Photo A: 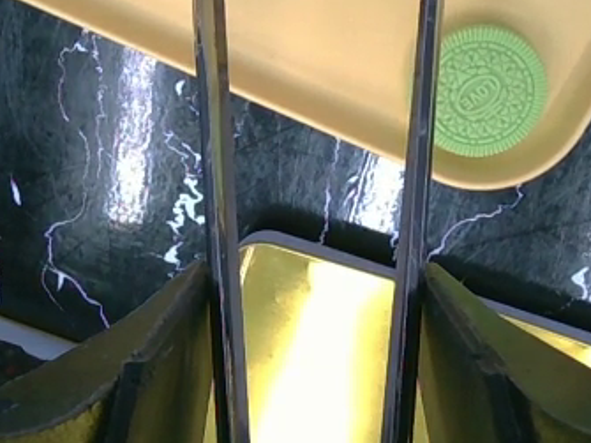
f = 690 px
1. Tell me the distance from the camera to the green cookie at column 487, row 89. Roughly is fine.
about 22 centimetres
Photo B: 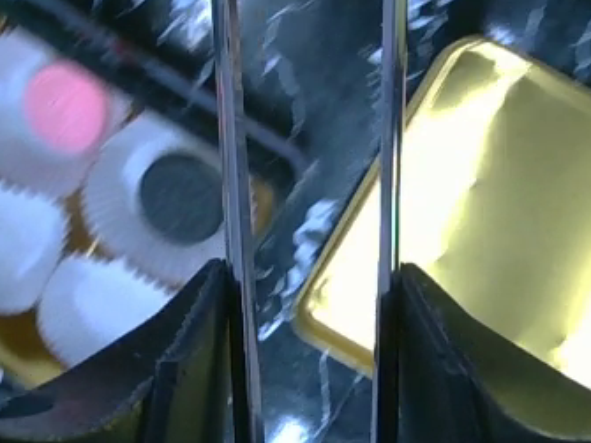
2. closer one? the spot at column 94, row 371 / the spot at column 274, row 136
the spot at column 94, row 371
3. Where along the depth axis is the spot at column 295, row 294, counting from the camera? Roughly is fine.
about 37 centimetres
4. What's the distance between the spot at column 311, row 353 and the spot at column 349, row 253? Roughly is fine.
about 7 centimetres
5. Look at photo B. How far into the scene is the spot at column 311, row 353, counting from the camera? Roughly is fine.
about 38 centimetres
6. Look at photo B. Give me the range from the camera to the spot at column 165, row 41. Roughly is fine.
about 34 centimetres
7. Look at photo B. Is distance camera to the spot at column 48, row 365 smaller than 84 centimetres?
yes
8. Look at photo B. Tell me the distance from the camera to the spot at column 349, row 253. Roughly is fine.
about 35 centimetres
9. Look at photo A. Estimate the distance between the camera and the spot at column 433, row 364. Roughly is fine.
about 12 centimetres
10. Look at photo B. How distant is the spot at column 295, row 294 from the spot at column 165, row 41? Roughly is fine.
about 15 centimetres
